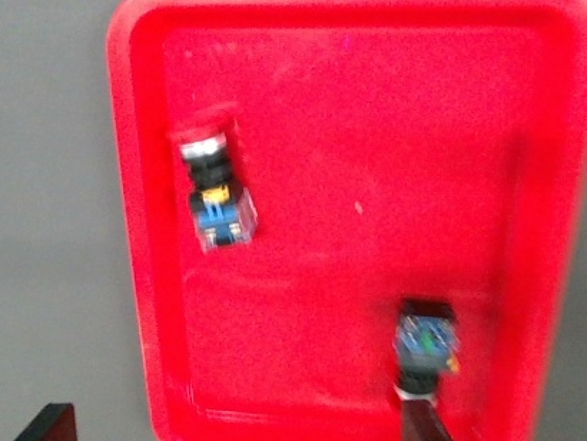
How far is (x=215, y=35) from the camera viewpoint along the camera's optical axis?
32.3 cm

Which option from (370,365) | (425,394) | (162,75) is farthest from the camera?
(370,365)

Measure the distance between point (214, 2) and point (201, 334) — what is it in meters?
0.225

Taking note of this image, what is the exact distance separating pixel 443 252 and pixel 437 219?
2.3 cm

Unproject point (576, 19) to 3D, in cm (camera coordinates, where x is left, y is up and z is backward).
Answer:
(-14.0, 10.0, -27.9)

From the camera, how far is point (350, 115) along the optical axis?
1.089 ft

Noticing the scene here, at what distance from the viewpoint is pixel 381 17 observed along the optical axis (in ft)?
0.995

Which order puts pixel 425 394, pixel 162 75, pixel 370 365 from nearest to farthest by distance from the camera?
1. pixel 162 75
2. pixel 425 394
3. pixel 370 365

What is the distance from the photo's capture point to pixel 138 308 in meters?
0.370

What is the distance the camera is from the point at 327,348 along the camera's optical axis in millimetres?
392

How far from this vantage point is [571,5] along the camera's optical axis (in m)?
0.276

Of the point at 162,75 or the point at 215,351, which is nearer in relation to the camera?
the point at 162,75

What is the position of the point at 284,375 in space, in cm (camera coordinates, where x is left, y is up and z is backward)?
(0.7, -11.4, -40.4)

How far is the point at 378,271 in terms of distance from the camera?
0.366 meters

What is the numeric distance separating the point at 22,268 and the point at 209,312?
142 millimetres

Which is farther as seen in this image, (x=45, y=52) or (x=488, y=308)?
(x=488, y=308)

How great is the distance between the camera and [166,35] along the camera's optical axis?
0.322m

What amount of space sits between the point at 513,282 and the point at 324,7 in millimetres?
205

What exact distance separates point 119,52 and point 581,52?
9.64 inches

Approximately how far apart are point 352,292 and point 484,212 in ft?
0.324

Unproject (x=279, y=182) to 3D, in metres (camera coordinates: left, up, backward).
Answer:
(0.009, 0.024, -0.351)

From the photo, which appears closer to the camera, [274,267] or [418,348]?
[418,348]

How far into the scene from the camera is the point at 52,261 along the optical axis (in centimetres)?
39.3
